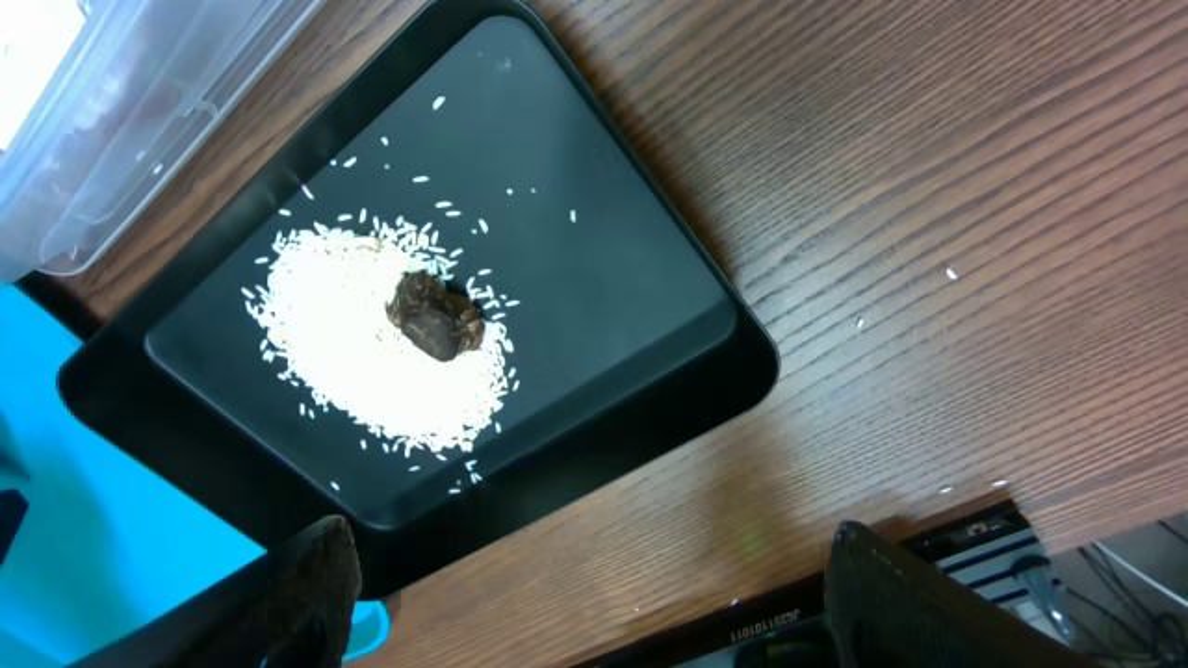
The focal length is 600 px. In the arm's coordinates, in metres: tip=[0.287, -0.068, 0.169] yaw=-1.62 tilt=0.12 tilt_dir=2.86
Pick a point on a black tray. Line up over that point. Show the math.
Black tray: pixel (671, 368)
Going straight down, the gripper lands at: (603, 193)
Error right in the image ≈ 0.033 m
Error up in the image ≈ -0.084 m
Image right, in the arm's axes = (cos(yaw), sin(yaw)) = (cos(-1.62), sin(-1.62)) = (-0.049, -0.999)
Image up, in the arm's axes = (-sin(yaw), cos(yaw)) = (0.999, -0.049)
Move = error right * image right + error up * image up = 0.033 * (-0.049, -0.999) + (-0.084) * (0.999, -0.049) = (-0.086, -0.029) m
New position = tip + move = (0.287, -0.068) + (-0.086, -0.029) = (0.201, -0.097) m
Distance to move = sqrt((-0.086)^2 + (-0.029)^2) = 0.091 m
Lined up before moving (within 0.02 m)? 0.091 >= 0.02, so no
